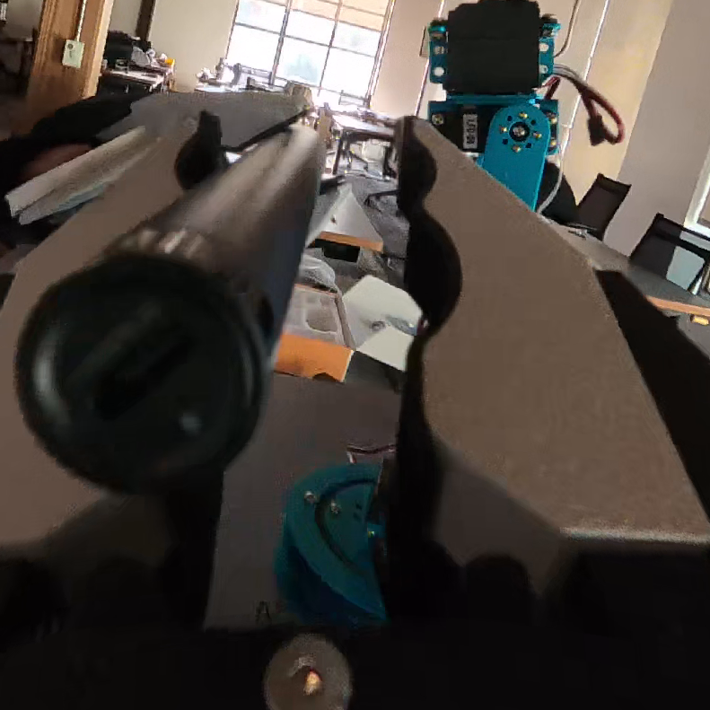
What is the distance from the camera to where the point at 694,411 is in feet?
0.26

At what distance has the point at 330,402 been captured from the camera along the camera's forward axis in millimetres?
677

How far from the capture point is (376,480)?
42.1 centimetres

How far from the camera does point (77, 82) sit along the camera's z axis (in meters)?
3.21

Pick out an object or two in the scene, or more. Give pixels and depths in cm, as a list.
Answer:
- screwdriver [195,288]: 6.2 cm

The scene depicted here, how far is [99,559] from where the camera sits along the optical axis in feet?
0.23

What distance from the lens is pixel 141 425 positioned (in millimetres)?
65
